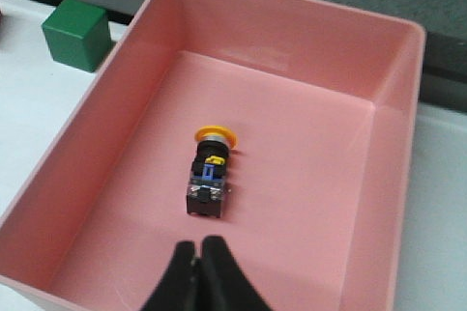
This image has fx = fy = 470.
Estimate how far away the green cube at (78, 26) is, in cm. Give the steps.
Physical size ≈ 6.5 cm
Endpoints: (67, 63), (86, 4)
Size in pixels = √((86 − 67)² + (63 − 4)²) = 62 px
Depth = focal length × physical size / size in pixels = 470 × 6.5 / 62 = 49.3 cm
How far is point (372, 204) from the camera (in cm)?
37.4
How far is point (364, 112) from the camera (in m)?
0.481
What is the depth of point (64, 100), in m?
0.488
